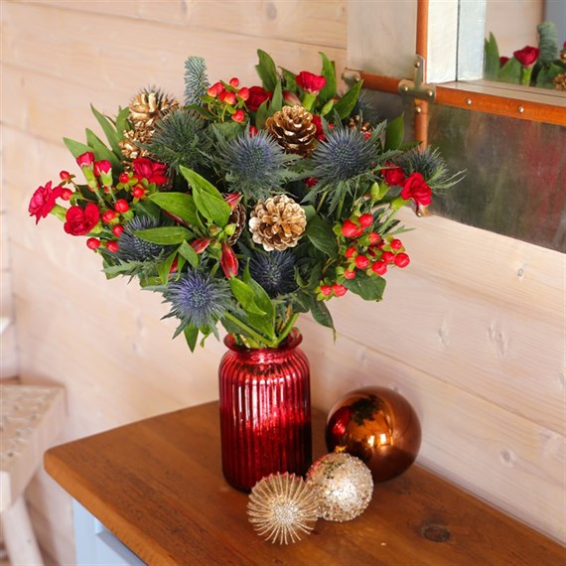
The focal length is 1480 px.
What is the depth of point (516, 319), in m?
1.580
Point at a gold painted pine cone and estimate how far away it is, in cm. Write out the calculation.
Position in the image: (277, 222)
Opposite edges: (252, 237), (302, 209)
Apparent span = sqrt((302 - 252)**2 + (237 - 209)**2) = 57 px
True span ~ 5.5 cm
Depth = focal length * true span / apparent span = 1480 * 5.5 / 57 = 142.8 cm
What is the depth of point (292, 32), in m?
1.792
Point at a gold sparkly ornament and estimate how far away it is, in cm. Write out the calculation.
Position in the image: (282, 507)
Opposite edges: (265, 478), (299, 539)
Apparent span = sqrt((299 - 265)**2 + (539 - 478)**2) = 70 px
True span ~ 7.3 cm
Depth = focal length * true span / apparent span = 1480 * 7.3 / 70 = 154.3 cm
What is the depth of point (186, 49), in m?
1.992
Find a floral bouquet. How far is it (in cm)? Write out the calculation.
Position in the image: (246, 200)
Opposite edges: (29, 206), (455, 179)
Apparent span = sqrt((455 - 29)**2 + (206 - 179)**2) = 427 px
True span ~ 42.2 cm
Depth = focal length * true span / apparent span = 1480 * 42.2 / 427 = 146.3 cm
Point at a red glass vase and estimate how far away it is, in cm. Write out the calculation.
Position in the image: (264, 411)
Opposite edges: (248, 491), (268, 348)
Apparent span = sqrt((268 - 248)**2 + (491 - 348)**2) = 144 px
True span ~ 15.7 cm
Depth = focal length * true span / apparent span = 1480 * 15.7 / 144 = 161.4 cm
